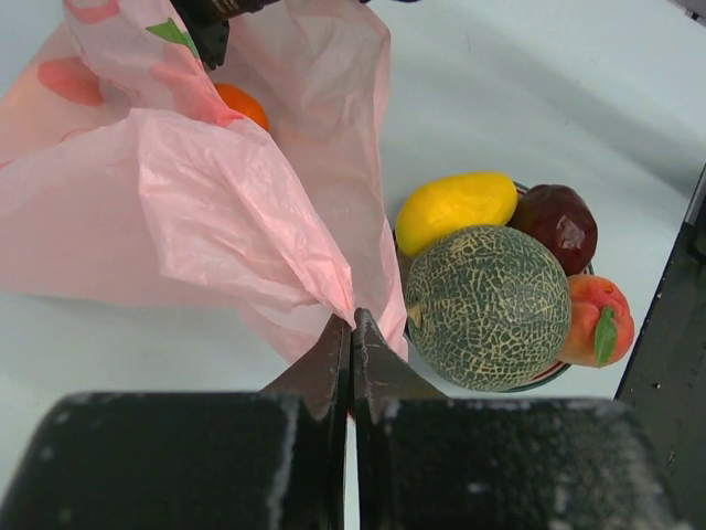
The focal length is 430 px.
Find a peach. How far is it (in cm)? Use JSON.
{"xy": [601, 334], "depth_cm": 31.9}
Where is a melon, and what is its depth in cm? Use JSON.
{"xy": [487, 292], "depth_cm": 27.4}
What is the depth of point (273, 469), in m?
0.032
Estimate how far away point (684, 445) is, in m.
0.400
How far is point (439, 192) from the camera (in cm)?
35.5
